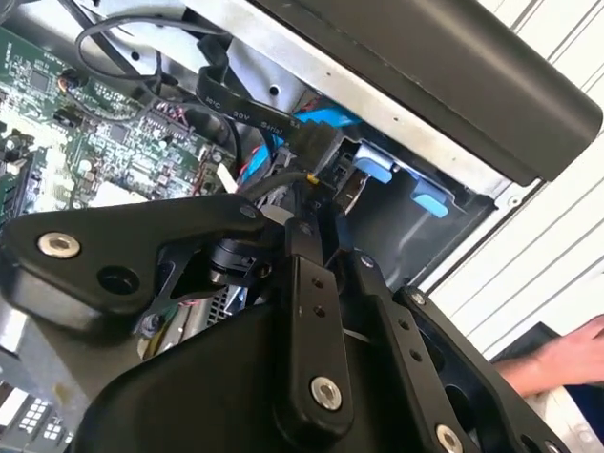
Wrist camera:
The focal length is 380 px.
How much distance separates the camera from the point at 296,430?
Roughly 6.2 cm
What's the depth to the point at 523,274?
Roughly 38.4 cm
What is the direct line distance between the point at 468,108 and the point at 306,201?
Roughly 6.6 cm
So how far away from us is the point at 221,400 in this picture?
Roughly 6.4 cm
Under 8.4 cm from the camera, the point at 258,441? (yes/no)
Yes
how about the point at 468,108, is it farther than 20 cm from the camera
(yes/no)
No
